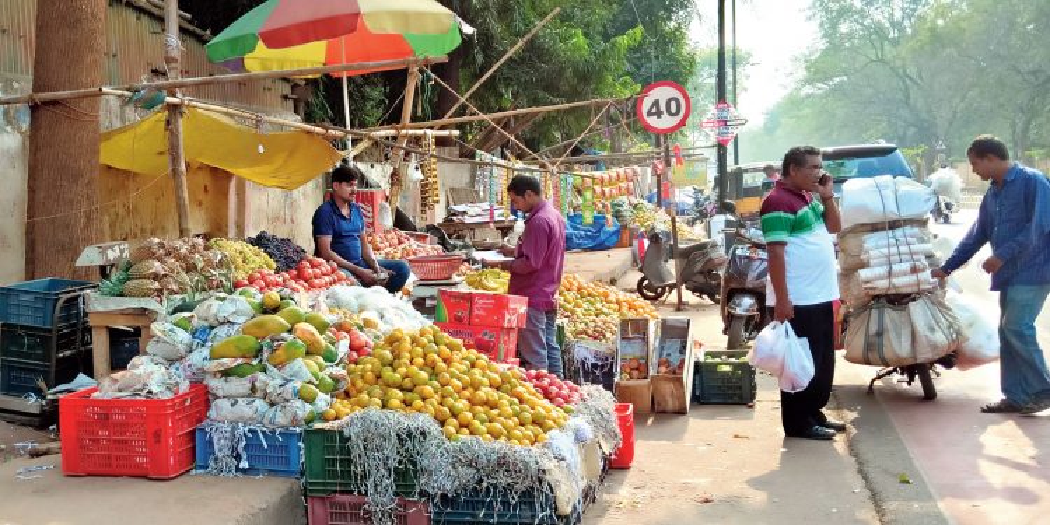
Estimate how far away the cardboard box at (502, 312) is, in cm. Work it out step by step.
Opposite edges: (471, 308), (526, 312)
Physical size ≈ 37.2 cm
Size in pixels = sqrt((526 - 471)^2 + (312 - 308)^2) = 55 px
Focal length ≈ 1020 px
Depth = focal length * physical size / size in pixels = 1020 * 37.2 / 55 = 689.9 cm
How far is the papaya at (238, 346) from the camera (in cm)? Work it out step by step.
Opposite edges: (211, 347), (261, 345)
Physical size ≈ 27.1 cm
Size in pixels = sqrt((261 - 211)^2 + (347 - 345)^2) = 50 px
Depth = focal length * physical size / size in pixels = 1020 * 27.1 / 50 = 552.8 cm
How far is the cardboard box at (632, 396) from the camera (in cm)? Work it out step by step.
Opposite edges: (615, 395), (652, 395)
Physical size ≈ 28.8 cm
Size in pixels = 652 - 615 = 37 px
Depth = focal length * physical size / size in pixels = 1020 * 28.8 / 37 = 793.9 cm
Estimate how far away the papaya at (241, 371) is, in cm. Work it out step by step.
Opposite edges: (223, 375), (262, 364)
Physical size ≈ 22.0 cm
Size in pixels = sqrt((262 - 223)^2 + (375 - 364)^2) = 41 px
Depth = focal length * physical size / size in pixels = 1020 * 22.0 / 41 = 547.3 cm
